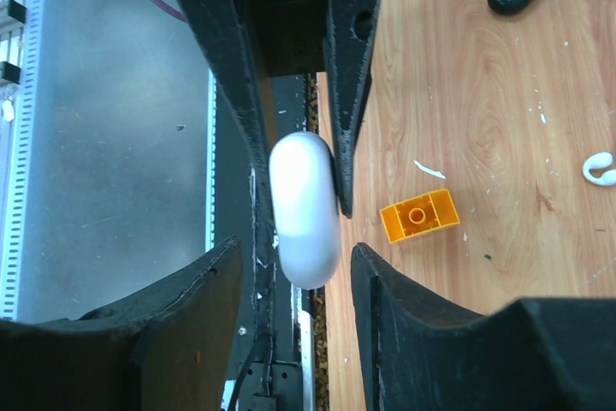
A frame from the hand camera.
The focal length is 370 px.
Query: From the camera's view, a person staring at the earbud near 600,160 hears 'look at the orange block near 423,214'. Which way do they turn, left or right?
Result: left
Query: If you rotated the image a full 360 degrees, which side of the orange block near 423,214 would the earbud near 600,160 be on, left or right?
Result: right
